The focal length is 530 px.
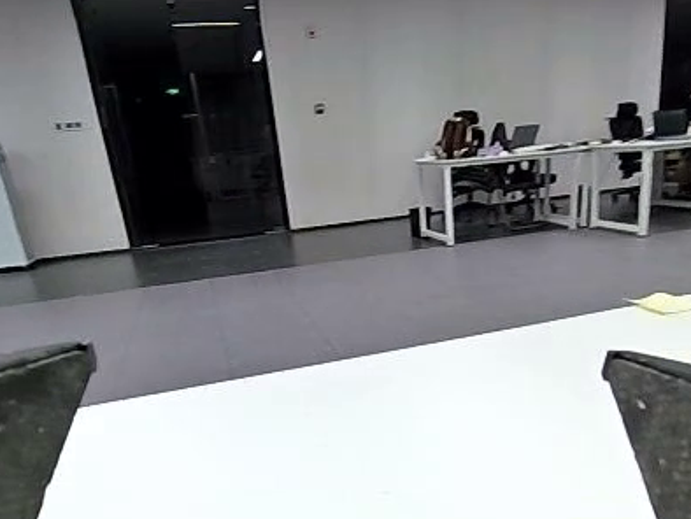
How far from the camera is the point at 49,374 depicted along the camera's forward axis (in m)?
0.085

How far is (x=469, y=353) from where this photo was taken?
1.525 ft

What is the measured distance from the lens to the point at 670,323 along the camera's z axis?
51.2 centimetres

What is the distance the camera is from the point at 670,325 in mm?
506

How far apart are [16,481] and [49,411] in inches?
0.47

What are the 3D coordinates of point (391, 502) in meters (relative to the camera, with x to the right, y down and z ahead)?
(0.025, 0.128, 0.268)

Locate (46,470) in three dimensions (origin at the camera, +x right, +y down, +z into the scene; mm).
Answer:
(-48, 34, 83)

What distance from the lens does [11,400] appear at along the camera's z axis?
76mm

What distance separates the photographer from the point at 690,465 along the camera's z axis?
2.80 inches

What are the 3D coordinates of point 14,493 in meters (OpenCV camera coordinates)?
(-0.048, 0.034, 0.075)

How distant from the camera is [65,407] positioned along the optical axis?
8.9 centimetres

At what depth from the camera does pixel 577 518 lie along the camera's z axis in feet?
0.804

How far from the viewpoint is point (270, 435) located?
34.6 cm
